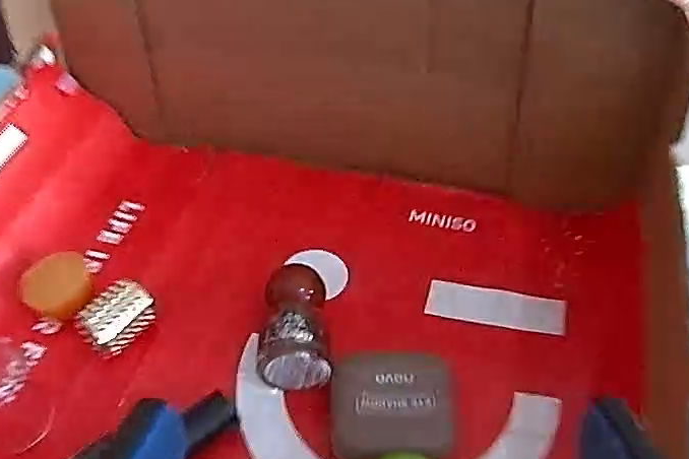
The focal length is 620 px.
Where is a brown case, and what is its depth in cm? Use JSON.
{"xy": [392, 411], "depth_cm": 23.4}
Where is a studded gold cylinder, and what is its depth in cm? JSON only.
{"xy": [118, 315], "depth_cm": 26.0}
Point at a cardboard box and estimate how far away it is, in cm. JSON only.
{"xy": [377, 64], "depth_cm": 30.9}
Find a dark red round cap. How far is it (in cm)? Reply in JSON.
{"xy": [296, 325], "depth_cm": 25.3}
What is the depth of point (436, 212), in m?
0.339
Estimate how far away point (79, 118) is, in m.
0.356
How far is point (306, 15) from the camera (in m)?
0.300
